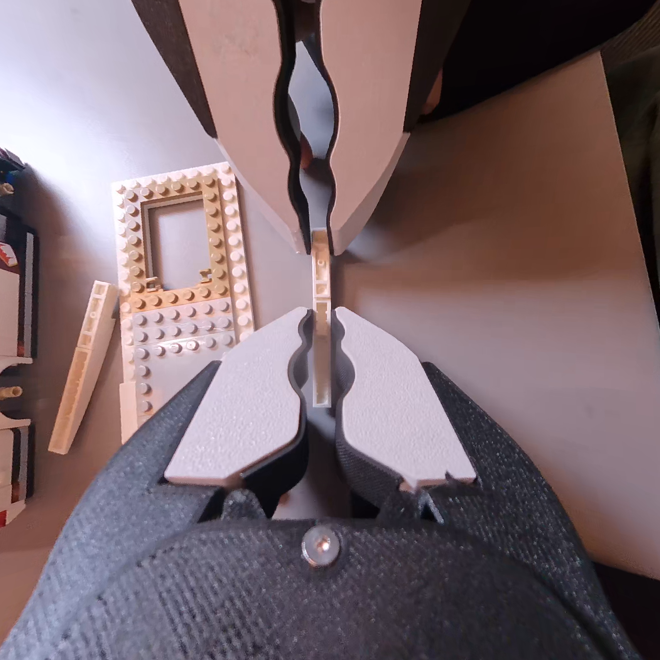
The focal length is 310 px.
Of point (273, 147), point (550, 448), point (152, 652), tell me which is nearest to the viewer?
point (152, 652)

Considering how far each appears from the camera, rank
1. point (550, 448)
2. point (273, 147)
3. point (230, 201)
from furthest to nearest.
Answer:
point (230, 201) > point (550, 448) > point (273, 147)

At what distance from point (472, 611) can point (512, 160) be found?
0.591 feet

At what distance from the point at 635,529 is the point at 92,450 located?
0.24 m

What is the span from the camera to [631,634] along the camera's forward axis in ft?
0.35

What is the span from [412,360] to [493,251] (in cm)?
8.7

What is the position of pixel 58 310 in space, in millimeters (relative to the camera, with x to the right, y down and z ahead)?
(-138, -10, 155)

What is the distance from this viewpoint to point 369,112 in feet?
0.32

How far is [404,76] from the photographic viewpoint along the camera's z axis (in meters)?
0.09

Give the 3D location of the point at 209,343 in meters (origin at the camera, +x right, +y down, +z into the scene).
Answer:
(-0.055, 0.006, 0.141)

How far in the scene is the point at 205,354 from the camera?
5.61 inches

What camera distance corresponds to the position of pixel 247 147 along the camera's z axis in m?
0.11

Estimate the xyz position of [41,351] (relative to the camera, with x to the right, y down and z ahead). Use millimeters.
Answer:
(-144, 11, 152)

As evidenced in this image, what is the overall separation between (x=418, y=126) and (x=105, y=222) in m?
0.17

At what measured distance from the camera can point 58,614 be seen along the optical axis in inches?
1.73

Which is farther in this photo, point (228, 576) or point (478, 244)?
point (478, 244)

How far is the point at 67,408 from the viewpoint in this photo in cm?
14.1

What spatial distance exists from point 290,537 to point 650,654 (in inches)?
5.70

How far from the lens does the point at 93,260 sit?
159mm

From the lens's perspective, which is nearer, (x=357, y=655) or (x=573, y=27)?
(x=357, y=655)

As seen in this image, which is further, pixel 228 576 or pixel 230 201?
pixel 230 201

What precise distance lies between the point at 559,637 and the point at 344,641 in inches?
1.13

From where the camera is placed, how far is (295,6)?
0.11 metres
